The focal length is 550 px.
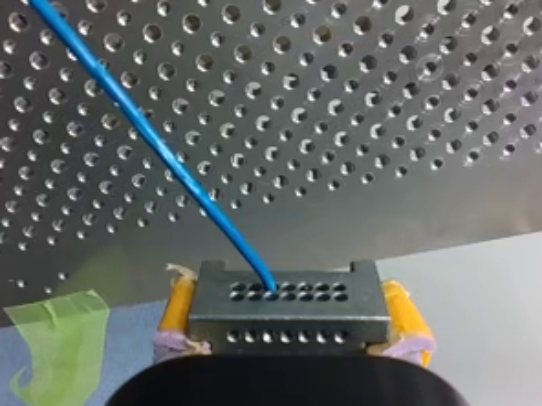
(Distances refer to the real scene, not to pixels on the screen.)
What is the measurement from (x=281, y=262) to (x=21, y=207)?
163 mm

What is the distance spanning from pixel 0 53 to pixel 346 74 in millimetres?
173

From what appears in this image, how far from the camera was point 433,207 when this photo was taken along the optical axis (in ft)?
1.10

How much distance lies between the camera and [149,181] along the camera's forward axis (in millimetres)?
325

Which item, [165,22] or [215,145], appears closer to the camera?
[165,22]

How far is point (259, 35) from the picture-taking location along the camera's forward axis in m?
0.27

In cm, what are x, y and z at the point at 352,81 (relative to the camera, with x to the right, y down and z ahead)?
(4.3, -6.3, 28.8)

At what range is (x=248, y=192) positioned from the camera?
33.0cm

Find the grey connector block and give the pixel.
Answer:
[290, 308]

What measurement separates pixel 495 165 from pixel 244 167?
14.5cm

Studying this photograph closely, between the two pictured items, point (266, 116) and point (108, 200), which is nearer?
point (266, 116)

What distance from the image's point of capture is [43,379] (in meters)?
0.40

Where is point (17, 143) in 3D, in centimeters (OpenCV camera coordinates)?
(-14.0, -3.3, 30.9)

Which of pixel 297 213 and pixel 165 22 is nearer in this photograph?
pixel 165 22

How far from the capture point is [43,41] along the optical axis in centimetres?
27.5

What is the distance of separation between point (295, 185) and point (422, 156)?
7.4 cm

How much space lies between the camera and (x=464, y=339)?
1.352 ft

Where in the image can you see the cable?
(140, 125)

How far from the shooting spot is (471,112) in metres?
0.30
